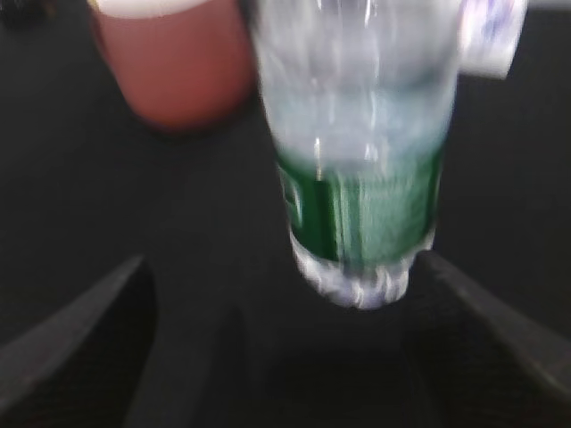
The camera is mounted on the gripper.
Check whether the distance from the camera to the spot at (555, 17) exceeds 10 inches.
Nope
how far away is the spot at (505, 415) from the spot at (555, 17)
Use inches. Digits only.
6.6
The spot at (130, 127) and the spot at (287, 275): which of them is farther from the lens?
spot at (130, 127)
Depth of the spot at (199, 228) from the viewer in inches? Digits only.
5.3
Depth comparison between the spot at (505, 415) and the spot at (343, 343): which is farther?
spot at (343, 343)
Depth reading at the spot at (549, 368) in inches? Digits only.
2.6
